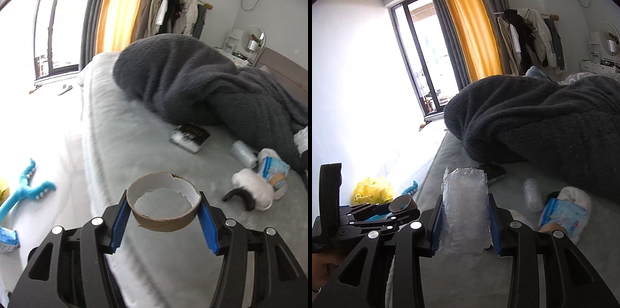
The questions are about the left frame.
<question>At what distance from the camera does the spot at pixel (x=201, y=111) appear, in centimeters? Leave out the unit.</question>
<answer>28.4</answer>
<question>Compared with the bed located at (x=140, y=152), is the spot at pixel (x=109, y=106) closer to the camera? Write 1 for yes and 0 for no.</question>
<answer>0</answer>
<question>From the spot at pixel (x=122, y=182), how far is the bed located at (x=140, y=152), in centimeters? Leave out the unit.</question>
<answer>6.0</answer>
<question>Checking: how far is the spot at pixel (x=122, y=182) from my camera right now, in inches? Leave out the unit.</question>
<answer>7.6</answer>
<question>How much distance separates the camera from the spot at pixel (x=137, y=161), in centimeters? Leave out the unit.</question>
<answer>21.6</answer>
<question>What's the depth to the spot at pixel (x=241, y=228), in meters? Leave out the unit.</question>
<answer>0.064</answer>
